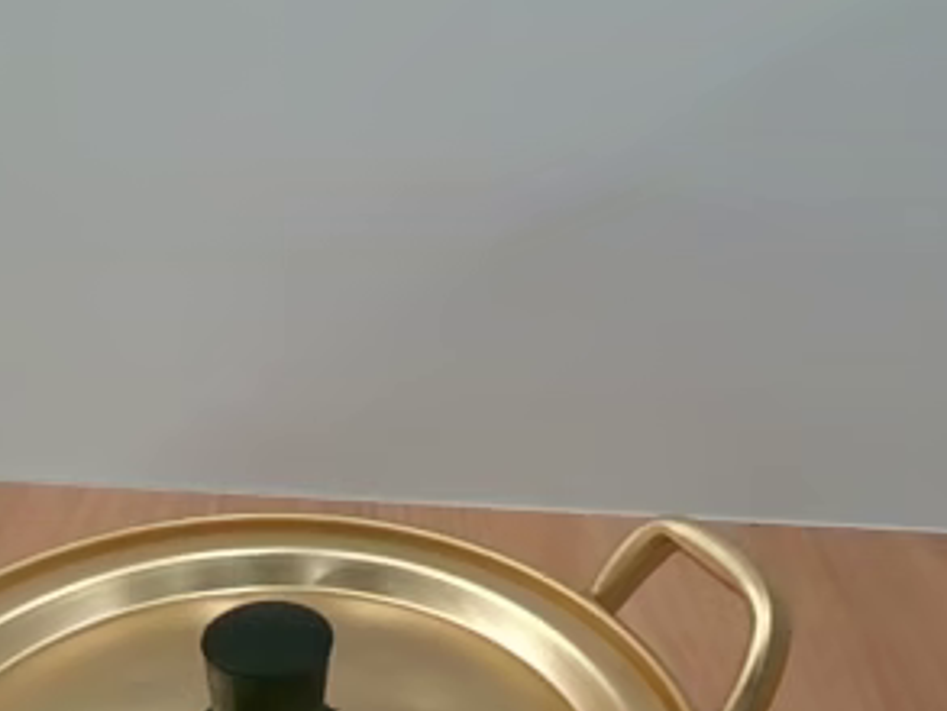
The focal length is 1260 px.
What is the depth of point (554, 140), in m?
0.384
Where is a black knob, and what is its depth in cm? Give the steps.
Pixel: (266, 651)
Endpoints: (208, 694), (324, 694)
Span in pixels = 324 − 208 = 116 px
Actual span ≈ 1.9 cm
Distance = focal length × actual span ÷ span in pixels = 1260 × 1.9 ÷ 116 = 20.6 cm
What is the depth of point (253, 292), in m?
0.407
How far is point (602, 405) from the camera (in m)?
0.432
